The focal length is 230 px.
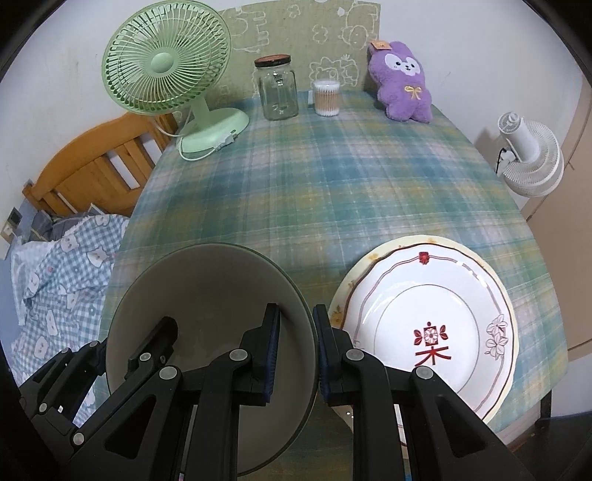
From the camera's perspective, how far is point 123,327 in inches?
4.22

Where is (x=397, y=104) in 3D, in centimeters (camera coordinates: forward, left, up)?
(36.7, -21.7, 31.2)

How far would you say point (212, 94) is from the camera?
45.4 centimetres

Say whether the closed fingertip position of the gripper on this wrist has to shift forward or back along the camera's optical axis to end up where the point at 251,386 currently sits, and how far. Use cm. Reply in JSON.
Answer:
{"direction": "back", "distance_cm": 6.3}

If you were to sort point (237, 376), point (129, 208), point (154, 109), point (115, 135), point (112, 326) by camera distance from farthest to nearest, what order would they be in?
point (129, 208)
point (115, 135)
point (154, 109)
point (112, 326)
point (237, 376)

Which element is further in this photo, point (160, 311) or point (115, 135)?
point (115, 135)

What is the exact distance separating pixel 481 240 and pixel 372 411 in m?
0.307

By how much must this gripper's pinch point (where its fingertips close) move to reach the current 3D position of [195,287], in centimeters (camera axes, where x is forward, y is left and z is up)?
(0.9, 6.6, 1.4)

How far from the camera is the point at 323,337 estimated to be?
0.291 feet

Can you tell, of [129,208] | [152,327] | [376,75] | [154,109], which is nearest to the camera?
[152,327]

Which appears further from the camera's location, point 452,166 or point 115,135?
point 115,135

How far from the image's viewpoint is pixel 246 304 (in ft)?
0.451

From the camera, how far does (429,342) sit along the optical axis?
0.166 metres

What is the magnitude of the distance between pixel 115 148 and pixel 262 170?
1.848ft

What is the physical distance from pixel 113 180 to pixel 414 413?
0.929m

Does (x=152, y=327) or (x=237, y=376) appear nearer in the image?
(x=237, y=376)

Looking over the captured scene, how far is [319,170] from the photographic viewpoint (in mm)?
324

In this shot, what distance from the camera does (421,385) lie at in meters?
0.058

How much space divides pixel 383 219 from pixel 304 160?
0.159 m

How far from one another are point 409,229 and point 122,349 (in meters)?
0.306

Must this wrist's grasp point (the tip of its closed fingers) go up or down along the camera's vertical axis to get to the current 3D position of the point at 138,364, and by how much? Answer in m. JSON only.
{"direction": "down", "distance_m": 0.026}

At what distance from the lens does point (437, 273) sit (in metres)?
0.183

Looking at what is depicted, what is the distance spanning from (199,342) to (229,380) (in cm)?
9.7

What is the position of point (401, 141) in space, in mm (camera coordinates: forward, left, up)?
(352, -199, 207)

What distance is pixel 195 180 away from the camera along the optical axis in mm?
347

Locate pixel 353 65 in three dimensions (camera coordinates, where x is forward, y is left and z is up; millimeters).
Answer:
(404, -145, 463)

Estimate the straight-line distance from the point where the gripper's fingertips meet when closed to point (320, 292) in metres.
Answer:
0.104
